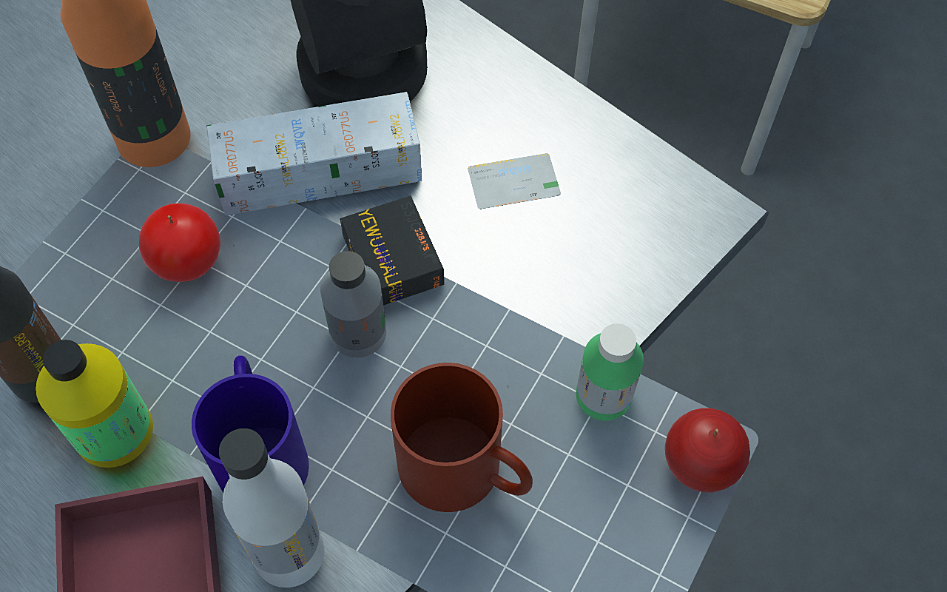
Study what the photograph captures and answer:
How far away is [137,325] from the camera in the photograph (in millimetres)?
1056

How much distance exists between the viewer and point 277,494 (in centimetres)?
79.8

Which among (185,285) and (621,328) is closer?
(621,328)

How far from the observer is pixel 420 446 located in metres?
0.994

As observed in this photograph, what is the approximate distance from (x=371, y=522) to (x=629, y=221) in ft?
1.289

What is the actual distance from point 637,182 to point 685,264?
105 mm

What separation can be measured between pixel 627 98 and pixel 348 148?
141.4 centimetres

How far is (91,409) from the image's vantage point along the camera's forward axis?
0.897 m

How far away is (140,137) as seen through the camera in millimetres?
1104

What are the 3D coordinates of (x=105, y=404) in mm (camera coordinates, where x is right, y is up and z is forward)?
(-295, -87, 902)

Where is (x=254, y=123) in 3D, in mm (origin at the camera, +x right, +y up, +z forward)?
(-214, 168, 1097)

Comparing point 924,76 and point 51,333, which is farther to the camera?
point 924,76

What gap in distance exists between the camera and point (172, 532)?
0.956 m

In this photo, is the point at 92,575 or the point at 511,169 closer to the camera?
the point at 92,575

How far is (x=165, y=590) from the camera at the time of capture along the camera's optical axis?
93.1 cm

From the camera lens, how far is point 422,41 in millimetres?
1136

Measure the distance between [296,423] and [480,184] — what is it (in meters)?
0.344
